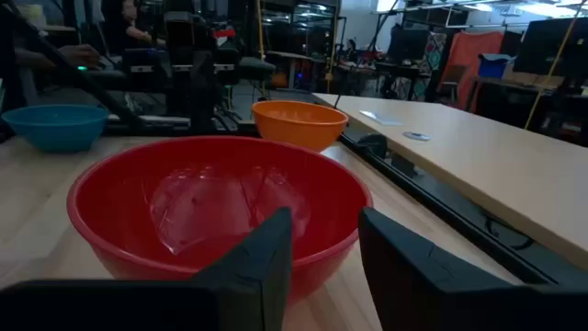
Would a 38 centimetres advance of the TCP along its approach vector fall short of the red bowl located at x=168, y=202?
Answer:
no
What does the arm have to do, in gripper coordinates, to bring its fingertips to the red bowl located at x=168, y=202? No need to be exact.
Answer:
left by 0.14 metres, down by 0.09 metres and forward by 0.18 metres
